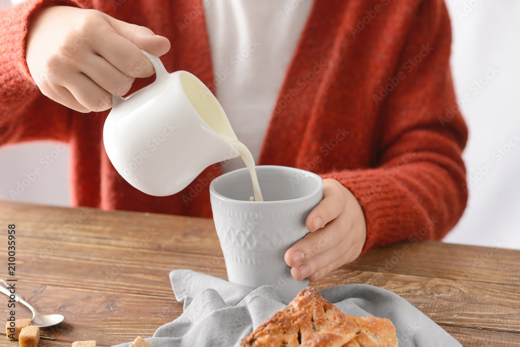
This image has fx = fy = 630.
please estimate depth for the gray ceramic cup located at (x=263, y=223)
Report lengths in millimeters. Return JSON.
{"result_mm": 472}
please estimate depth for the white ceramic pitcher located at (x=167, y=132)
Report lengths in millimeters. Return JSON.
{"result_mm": 446}
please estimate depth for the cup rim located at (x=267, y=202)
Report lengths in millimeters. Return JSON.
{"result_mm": 466}
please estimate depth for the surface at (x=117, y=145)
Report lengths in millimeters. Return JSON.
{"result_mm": 455}
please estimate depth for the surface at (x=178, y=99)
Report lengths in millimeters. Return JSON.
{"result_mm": 447}
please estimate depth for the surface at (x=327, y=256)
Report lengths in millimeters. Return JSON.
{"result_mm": 512}
